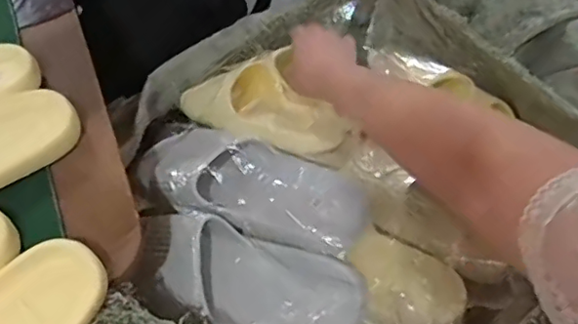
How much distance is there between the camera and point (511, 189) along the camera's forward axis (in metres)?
0.42

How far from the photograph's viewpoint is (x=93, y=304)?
0.46 metres

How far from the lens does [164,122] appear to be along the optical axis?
0.81m

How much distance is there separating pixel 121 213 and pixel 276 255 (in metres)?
0.16

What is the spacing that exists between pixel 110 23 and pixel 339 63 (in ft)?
1.56

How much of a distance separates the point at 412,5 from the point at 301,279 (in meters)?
0.40

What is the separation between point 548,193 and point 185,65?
22.31 inches

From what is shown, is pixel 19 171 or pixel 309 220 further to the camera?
pixel 309 220

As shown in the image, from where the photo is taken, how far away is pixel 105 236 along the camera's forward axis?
507 mm

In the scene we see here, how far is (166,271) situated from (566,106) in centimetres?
45.2

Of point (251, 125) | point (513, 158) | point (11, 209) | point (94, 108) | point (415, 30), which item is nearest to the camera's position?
point (513, 158)

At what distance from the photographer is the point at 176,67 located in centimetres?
79.9

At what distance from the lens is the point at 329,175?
0.62 metres

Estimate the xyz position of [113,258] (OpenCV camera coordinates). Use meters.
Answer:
(-0.150, 0.083, 0.496)

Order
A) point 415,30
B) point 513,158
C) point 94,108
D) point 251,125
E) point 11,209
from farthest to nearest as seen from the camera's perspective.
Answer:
point 415,30
point 251,125
point 94,108
point 11,209
point 513,158

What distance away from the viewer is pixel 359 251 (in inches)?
25.21

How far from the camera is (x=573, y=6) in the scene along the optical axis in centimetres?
77.9

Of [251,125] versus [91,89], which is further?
[251,125]

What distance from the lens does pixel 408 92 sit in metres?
0.51

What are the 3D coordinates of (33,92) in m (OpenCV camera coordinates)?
(-0.252, -0.069, 0.561)

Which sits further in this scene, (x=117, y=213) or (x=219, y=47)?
(x=219, y=47)

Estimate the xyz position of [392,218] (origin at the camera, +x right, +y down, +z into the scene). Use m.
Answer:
(0.116, 0.063, 0.668)

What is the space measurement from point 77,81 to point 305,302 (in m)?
0.32
